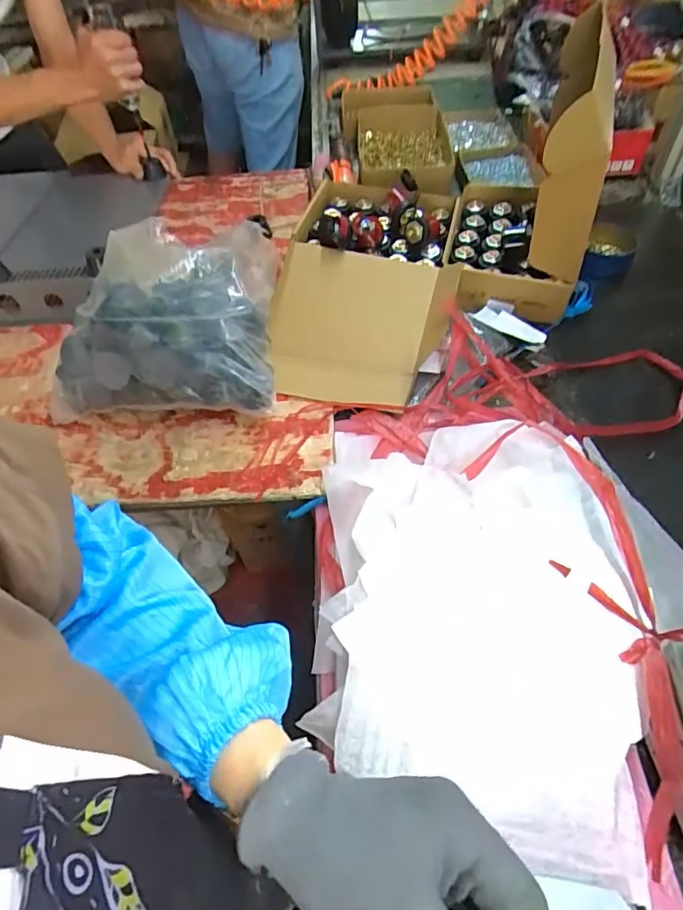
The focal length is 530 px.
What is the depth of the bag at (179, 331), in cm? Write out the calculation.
Edges: (56, 370), (273, 371)
Real size ≈ 29.3 cm
Size in pixels = √((273 − 56)² + (371 − 370)²) = 217 px
Distance = focal length × real size / size in pixels = 530 × 29.3 / 217 = 71.6 cm
